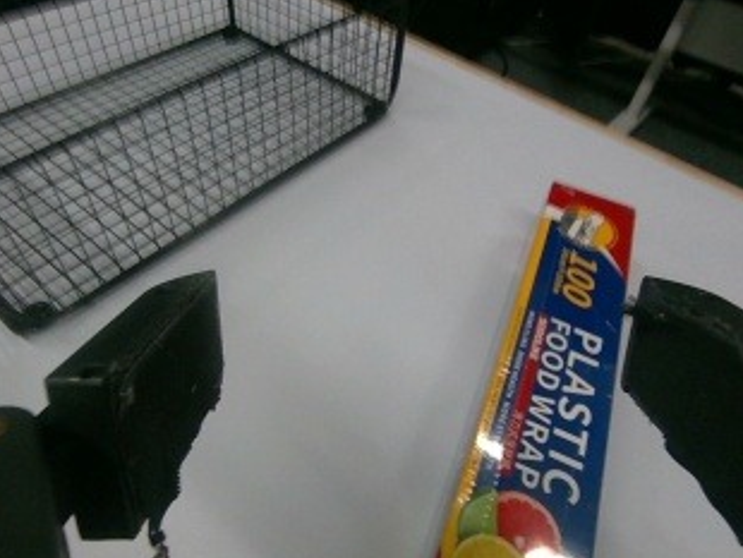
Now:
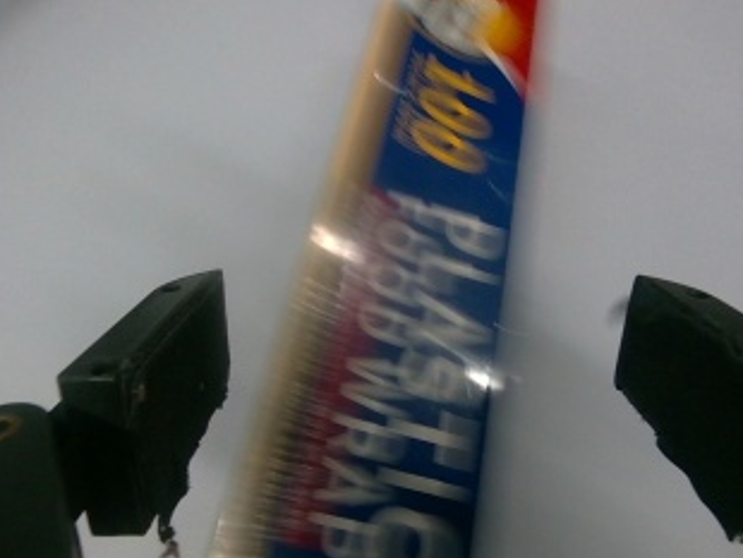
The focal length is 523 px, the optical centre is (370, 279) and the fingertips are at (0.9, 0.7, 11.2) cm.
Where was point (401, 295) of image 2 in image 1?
[559, 370]
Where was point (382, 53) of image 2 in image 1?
[546, 247]
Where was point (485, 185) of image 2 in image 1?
[604, 322]
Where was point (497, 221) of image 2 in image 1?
[612, 341]
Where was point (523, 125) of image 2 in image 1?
[625, 291]
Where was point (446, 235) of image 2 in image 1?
[583, 344]
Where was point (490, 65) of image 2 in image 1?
[603, 257]
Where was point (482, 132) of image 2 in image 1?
[602, 293]
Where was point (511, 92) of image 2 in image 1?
[616, 272]
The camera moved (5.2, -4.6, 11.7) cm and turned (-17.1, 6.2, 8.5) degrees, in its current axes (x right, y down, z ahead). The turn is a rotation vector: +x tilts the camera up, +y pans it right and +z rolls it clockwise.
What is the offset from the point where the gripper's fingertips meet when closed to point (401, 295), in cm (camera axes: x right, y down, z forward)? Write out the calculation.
Same point in image 1: (559, 370)
Lens distortion: small
With the camera's turn undone = (559, 370) rotated by (17.1, -6.2, -8.5) degrees = (497, 189)
Parallax in y = 189 - 295 = -106 px
Pixels from centre = 189 - 279 = -90 px
Depth = (focal length · move down - pixels from centre · move ahead) / parallax = (523 · (-4.6) - (-90) · 11.7) / (-106) = (-2405.8 - (-1053)) / (-106) = -1352.8 / (-106) = 12.8 cm
Right of the camera = (x - centre x) · depth / focal length = (401 - 370) · 12.8 / 523 = 0.8 cm
Down from the camera = (y - centre y) · depth / focal length = (295 - 279) · 12.8 / 523 = 0.4 cm
From the fingertips = (right, down, depth) - fingertips = (0.8, 0.4, 12.8) - (0.9, 0.7, 11.2) = (-0.1, -0.3, 1.6) cm
Between the fingers? no
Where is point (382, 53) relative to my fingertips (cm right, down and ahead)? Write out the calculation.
Same point in image 1: (546, 247)
Lens distortion: small
With the camera's turn undone = (546, 247) rotated by (17.1, -6.2, -8.5) degrees = (476, 63)
Parallax in x = 476 - 382 = 94 px
Pixels from centre = 476 - 370 = 106 px
Depth = (focal length · move right - pixels from centre · move ahead) / parallax = (523 · 5.2 - 106 · 11.7) / 94 = (2719.6 - 1240.2) / 94 = 1479.4 / 94 = 15.7 cm
Right of the camera = (x - centre x) · depth / focal length = (382 - 370) · 15.7 / 523 = 0.4 cm
Down from the camera = (y - centre y) · depth / focal length = (53 - 279) · 15.7 / 523 = -6.8 cm
From the fingertips = (right, down, depth) - fingertips = (0.4, -6.8, 15.7) - (0.9, 0.7, 11.2) = (-0.5, -7.5, 4.5) cm
Between the fingers? no
